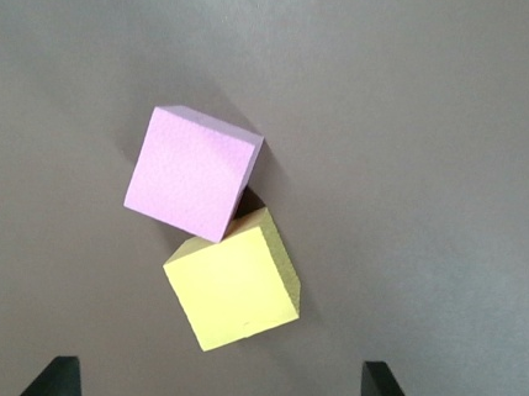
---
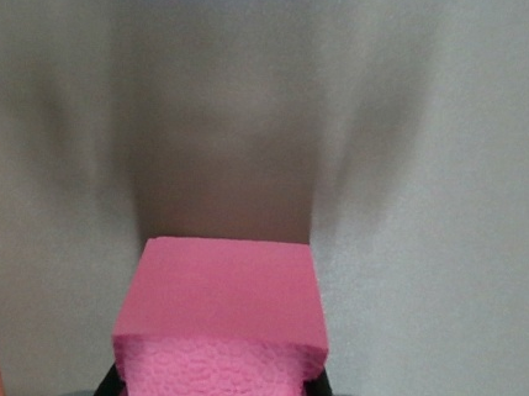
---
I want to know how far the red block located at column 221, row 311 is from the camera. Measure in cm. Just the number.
13
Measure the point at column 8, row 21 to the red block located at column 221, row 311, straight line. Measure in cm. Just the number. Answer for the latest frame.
11
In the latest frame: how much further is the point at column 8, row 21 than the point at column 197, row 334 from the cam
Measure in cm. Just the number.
3
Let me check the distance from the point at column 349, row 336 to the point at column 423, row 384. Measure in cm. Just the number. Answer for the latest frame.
4
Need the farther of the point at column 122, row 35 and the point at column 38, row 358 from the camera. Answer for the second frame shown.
point at column 38, row 358
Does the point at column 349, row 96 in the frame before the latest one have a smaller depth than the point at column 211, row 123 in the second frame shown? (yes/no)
No.
